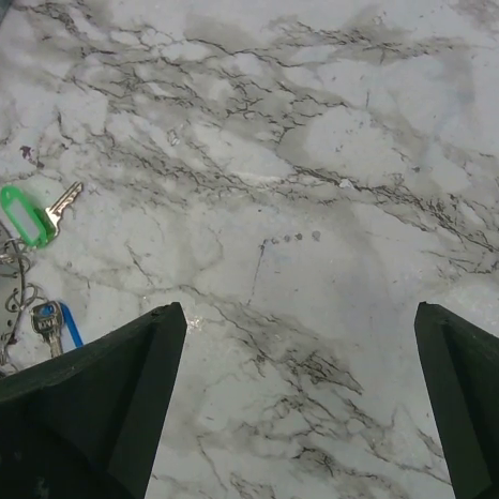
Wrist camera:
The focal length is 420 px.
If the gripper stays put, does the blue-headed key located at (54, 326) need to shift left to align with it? No
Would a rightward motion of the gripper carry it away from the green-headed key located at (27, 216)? Yes
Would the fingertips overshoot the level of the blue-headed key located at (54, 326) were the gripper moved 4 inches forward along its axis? Yes
